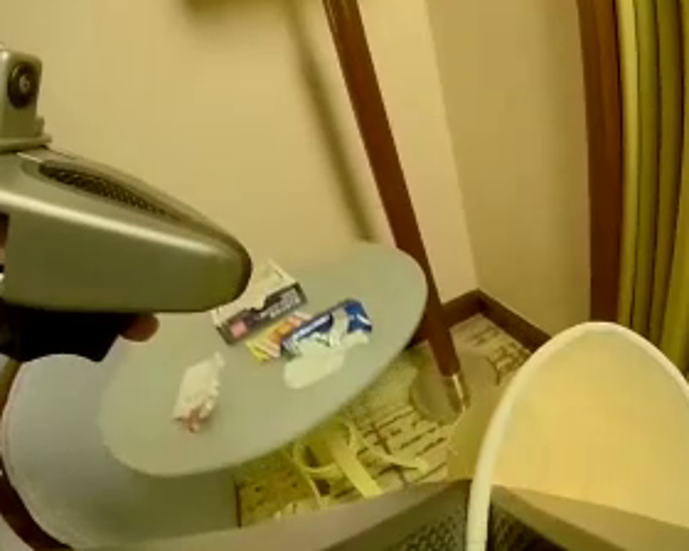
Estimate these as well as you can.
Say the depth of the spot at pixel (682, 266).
Around 43.0 cm
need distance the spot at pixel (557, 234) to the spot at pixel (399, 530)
Around 82.7 cm
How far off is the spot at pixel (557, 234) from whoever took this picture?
Around 74.1 cm
